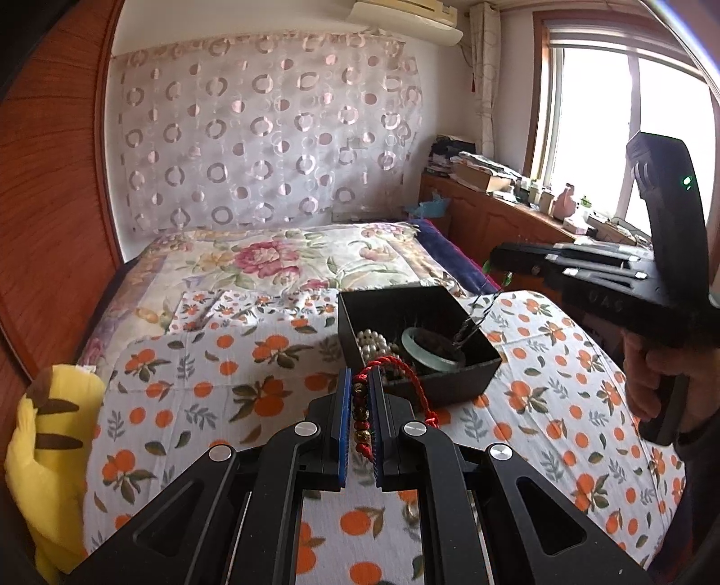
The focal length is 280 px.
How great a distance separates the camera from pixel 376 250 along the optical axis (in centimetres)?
119.1

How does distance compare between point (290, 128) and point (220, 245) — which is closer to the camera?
point (220, 245)

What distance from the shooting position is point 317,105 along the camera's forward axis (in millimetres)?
1568

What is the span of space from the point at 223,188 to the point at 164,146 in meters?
0.594

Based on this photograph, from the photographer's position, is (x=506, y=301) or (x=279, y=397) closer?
(x=279, y=397)

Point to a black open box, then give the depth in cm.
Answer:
(455, 383), 22.4 cm

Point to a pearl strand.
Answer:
[371,344]

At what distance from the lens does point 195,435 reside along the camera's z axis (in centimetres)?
19.7

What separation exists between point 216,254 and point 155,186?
1142 millimetres

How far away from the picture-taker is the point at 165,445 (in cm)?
18.0

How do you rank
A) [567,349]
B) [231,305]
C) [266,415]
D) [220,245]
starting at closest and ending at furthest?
[266,415], [567,349], [231,305], [220,245]

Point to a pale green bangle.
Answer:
(431, 349)

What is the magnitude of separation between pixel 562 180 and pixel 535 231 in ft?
2.231

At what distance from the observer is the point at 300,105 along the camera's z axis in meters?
1.534

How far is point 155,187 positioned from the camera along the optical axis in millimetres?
1463

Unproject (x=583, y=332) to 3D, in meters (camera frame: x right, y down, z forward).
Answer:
(0.389, 0.045, 0.363)

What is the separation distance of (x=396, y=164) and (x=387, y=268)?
4.511ft

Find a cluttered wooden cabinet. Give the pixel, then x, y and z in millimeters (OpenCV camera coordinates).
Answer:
(498,210), at (858, -589, 1482)

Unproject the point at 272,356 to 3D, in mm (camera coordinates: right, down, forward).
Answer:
(-95, 55, 289)

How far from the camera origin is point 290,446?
0.069 m

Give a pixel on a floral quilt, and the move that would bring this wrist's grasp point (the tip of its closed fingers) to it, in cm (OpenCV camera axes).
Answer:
(278, 266), offset (-30.7, -18.6, 88.7)

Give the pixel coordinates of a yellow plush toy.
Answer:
(50, 455)

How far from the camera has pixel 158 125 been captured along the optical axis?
3.990 feet
